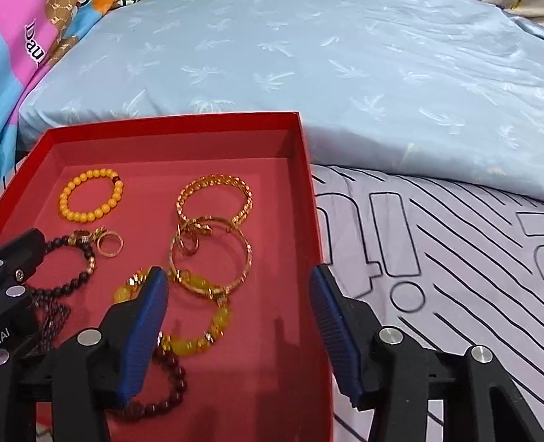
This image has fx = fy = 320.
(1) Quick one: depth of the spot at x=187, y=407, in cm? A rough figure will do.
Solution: about 16 centimeters
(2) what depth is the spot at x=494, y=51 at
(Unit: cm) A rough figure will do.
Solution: about 45 centimeters
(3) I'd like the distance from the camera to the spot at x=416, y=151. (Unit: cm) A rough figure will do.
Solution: about 26 centimeters
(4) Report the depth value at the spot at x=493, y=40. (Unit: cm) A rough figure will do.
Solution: about 49 centimeters
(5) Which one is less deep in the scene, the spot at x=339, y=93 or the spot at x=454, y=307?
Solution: the spot at x=454, y=307
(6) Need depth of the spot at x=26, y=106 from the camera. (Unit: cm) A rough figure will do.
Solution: about 30 centimeters
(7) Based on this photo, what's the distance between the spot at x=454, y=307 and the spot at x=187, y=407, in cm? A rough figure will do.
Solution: about 18 centimeters
